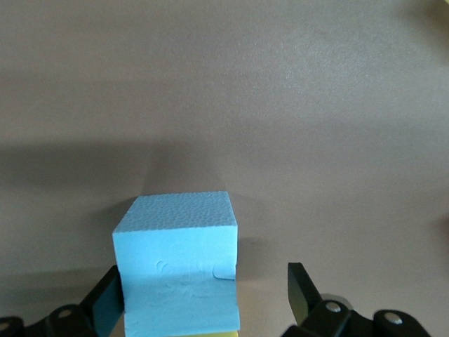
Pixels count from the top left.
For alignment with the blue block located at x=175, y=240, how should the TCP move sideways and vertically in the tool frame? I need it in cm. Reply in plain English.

1.3 centimeters left and 3.0 centimeters up in the gripper frame.

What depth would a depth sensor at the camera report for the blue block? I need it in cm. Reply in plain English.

Roughly 12.8 centimeters.

